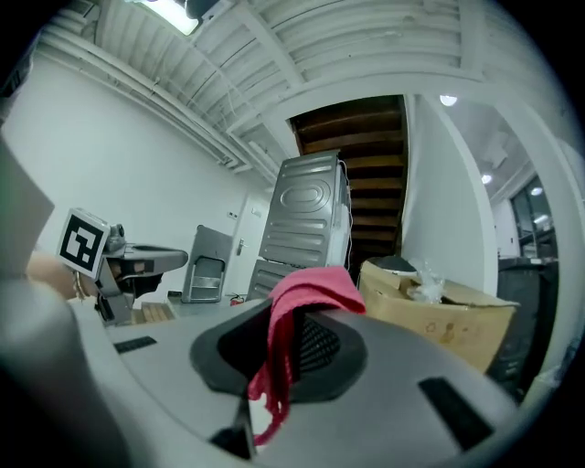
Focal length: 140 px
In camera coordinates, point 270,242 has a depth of 93 centimetres.
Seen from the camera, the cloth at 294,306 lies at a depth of 8 centimetres.
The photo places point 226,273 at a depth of 230 centimetres.
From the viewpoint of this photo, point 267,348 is 9 centimetres away.
